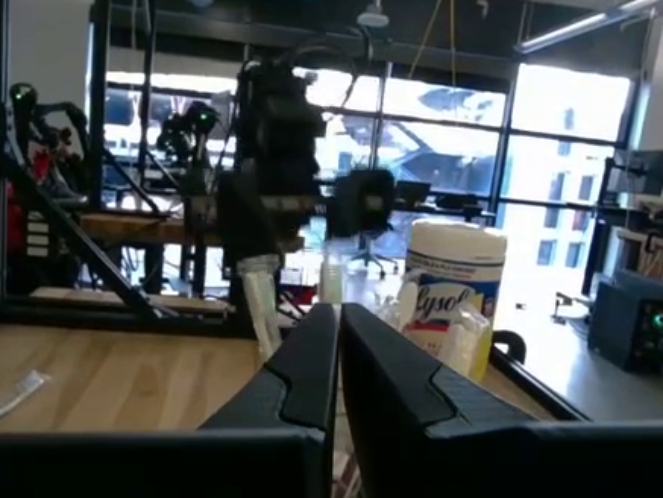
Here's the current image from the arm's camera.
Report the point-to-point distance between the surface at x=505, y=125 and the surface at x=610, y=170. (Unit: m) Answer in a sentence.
The Euclidean distance from the surface at x=505, y=125 to the surface at x=610, y=170 measures 0.96 m.

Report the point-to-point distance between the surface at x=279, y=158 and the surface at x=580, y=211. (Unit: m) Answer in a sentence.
The Euclidean distance from the surface at x=279, y=158 to the surface at x=580, y=211 measures 4.90 m.

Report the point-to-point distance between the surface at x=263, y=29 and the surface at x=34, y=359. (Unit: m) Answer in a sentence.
The Euclidean distance from the surface at x=263, y=29 to the surface at x=34, y=359 measures 3.90 m.

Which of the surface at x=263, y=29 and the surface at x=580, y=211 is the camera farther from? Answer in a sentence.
Of the surface at x=263, y=29 and the surface at x=580, y=211, the one with the larger depth is the surface at x=580, y=211.

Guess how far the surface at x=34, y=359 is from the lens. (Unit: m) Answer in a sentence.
The camera sees the surface at x=34, y=359 at a depth of 0.56 m.

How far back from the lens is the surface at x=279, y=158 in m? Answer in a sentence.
By my estimate, the surface at x=279, y=158 is 0.42 m from the camera.

